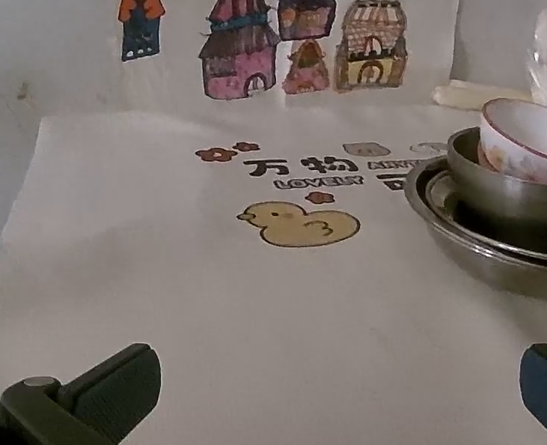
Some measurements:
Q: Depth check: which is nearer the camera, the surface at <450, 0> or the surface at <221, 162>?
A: The surface at <221, 162>
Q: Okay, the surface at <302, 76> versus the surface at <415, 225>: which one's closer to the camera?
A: The surface at <415, 225>
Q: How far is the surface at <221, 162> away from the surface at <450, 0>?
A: 33.9 cm
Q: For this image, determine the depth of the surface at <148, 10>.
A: 49.4 cm
